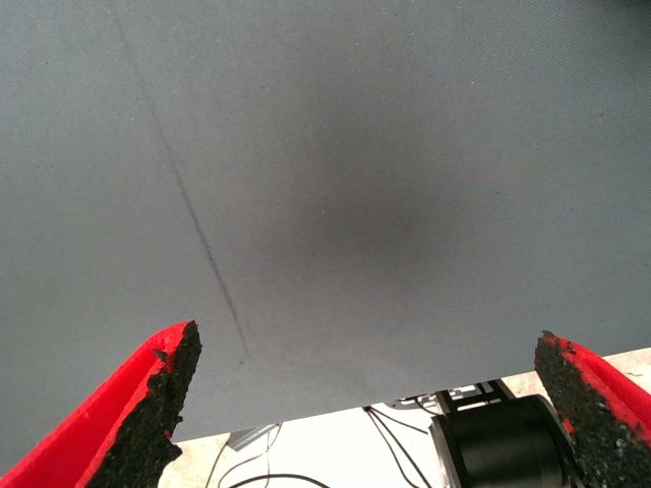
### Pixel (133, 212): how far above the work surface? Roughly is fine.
Its height is 0 mm.

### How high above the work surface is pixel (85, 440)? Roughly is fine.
Its height is 181 mm.

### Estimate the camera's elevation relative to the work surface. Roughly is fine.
It's 227 mm up.

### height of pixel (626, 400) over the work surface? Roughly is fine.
Its height is 177 mm.

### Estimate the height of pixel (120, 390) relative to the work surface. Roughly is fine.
Its height is 171 mm.

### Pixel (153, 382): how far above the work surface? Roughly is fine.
Its height is 169 mm.

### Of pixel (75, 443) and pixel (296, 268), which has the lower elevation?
It's pixel (296, 268).

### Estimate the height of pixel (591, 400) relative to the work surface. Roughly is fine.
Its height is 174 mm.

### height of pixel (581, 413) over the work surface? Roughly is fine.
It's 173 mm up.

